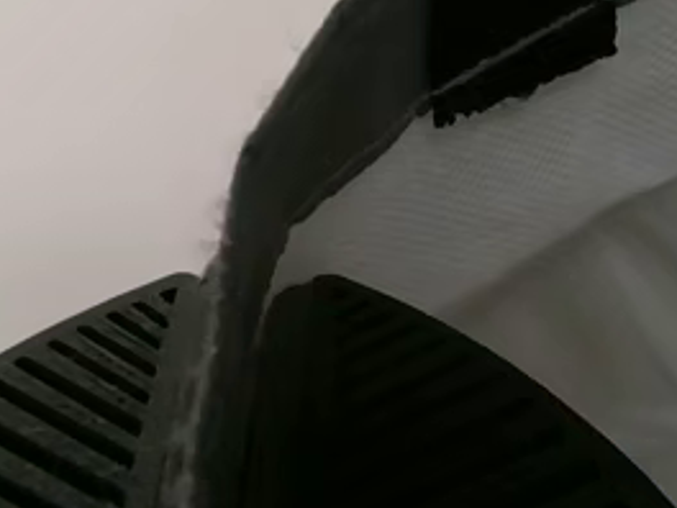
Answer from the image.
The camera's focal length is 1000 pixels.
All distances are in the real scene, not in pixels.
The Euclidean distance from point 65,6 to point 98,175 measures 10 cm.
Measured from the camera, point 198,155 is 48 cm away.
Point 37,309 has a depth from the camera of 57 cm.
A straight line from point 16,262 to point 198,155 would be 13 cm long.
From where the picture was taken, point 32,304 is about 57 cm away.
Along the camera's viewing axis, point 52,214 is 51 cm out.
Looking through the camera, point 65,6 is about 43 cm away.
